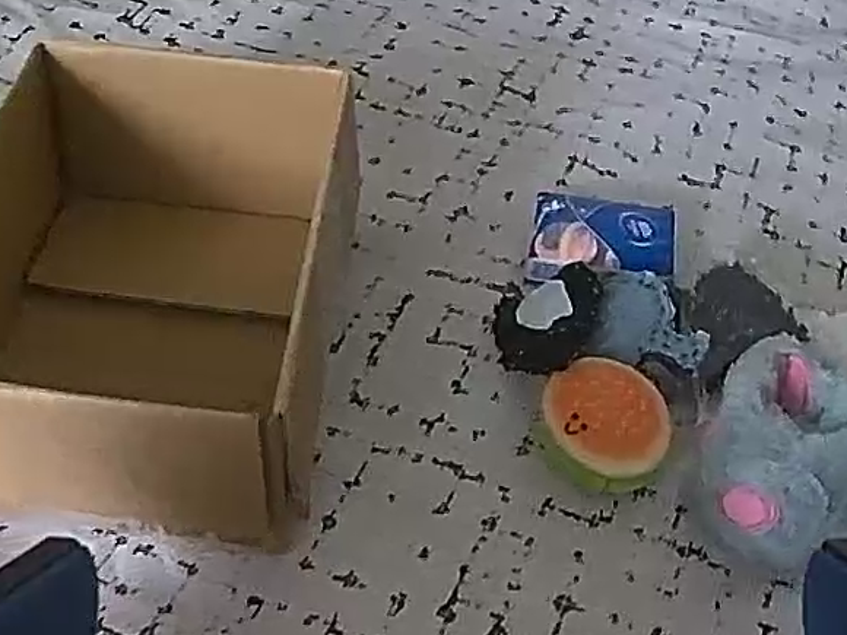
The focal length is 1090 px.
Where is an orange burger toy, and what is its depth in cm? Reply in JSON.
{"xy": [606, 422], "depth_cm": 43.4}
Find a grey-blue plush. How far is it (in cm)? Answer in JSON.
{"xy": [789, 456], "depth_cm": 39.7}
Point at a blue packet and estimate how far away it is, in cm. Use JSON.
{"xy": [602, 232], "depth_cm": 52.8}
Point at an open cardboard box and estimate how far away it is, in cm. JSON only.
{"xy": [132, 295], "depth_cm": 48.9}
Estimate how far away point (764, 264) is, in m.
0.559
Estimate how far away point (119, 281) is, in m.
0.496
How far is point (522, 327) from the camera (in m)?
0.483
